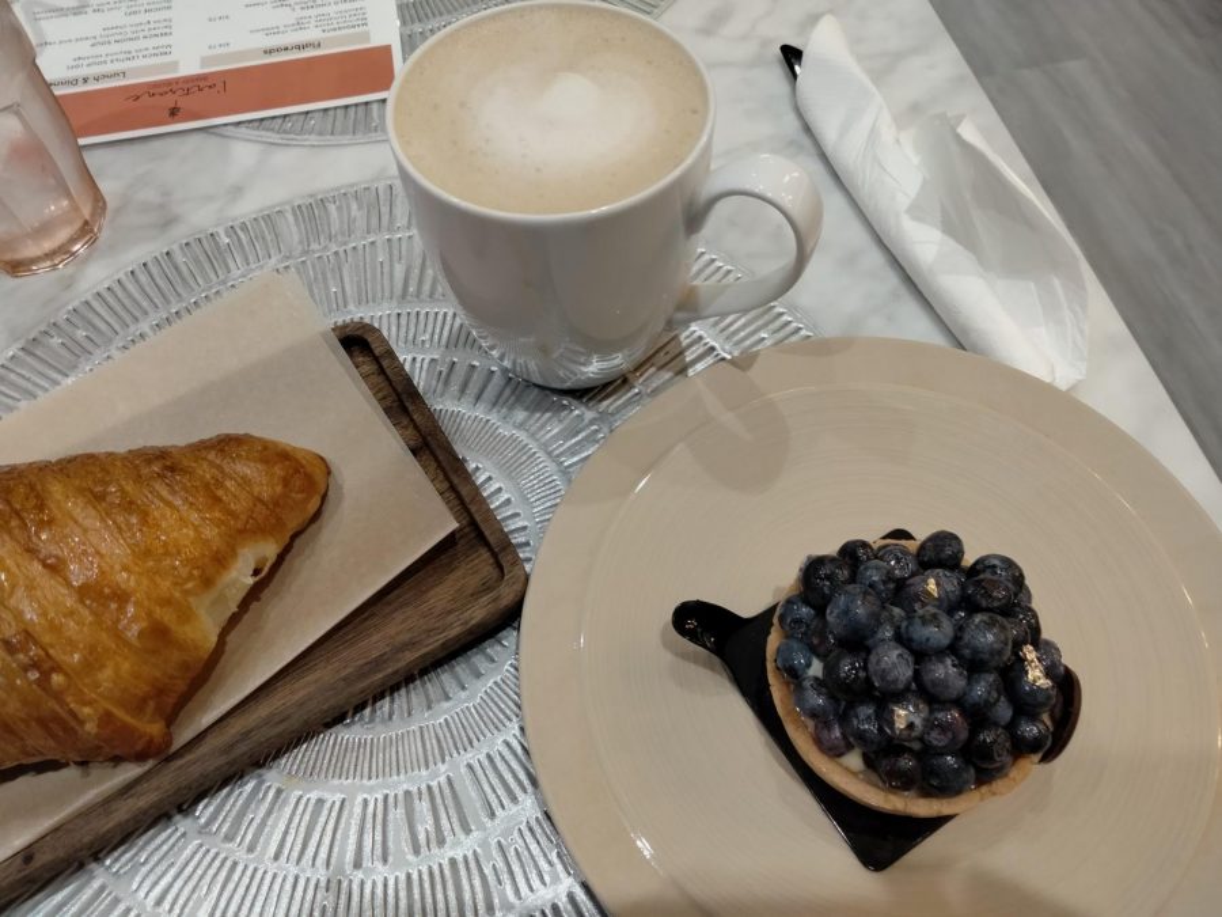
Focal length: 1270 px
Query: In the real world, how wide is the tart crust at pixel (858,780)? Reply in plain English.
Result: 7.1 cm
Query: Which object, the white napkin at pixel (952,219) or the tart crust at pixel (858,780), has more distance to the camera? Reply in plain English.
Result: The white napkin is further.
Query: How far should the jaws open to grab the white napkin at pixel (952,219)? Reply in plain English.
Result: About 5.3 cm, judging by the image.
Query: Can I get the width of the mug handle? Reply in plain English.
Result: About 3.7 cm across.
